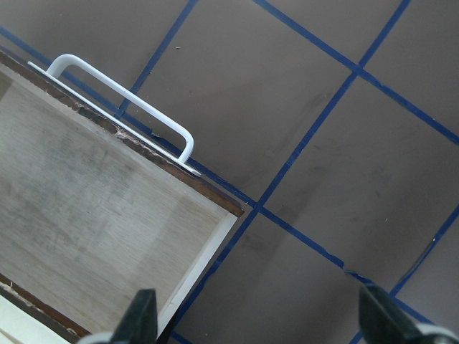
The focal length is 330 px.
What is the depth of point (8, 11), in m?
0.47
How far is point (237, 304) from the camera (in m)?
0.50
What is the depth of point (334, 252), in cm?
48.3
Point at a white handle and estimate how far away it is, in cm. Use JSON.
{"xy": [66, 60], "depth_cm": 33.2}
